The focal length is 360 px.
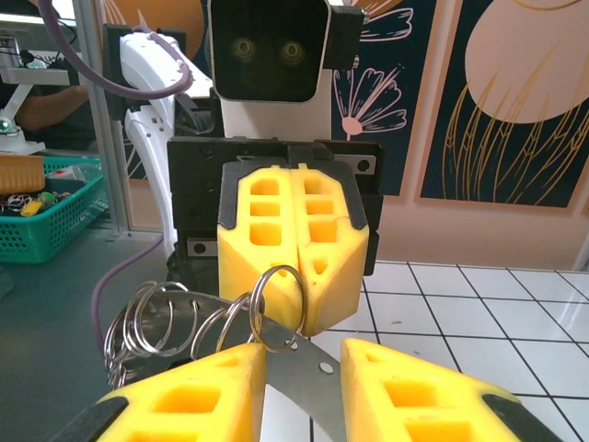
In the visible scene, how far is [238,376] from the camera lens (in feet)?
0.234

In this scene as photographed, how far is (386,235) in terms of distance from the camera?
0.777m

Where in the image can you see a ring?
[279, 269]

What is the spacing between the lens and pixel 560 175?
719 millimetres

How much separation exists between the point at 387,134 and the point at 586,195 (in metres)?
0.435

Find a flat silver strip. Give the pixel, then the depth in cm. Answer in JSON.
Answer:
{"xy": [299, 374], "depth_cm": 9.9}

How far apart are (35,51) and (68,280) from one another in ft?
1.598

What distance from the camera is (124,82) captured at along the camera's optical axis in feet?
1.408

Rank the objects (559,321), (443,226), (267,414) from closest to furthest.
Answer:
(267,414) → (559,321) → (443,226)

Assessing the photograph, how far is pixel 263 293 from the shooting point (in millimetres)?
102

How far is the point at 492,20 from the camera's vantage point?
2.003 ft

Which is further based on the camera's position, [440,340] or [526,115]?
[526,115]

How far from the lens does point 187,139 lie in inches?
6.07

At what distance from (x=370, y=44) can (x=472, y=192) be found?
14.03 inches

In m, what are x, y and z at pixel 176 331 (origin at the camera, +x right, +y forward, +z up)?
(-0.037, 0.114, -0.034)

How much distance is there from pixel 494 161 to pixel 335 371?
74.3cm

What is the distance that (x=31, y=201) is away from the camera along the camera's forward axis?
2.063ft

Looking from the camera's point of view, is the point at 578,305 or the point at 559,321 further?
the point at 578,305

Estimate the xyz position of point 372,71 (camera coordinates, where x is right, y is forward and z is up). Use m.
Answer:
(0.140, 0.647, 0.274)
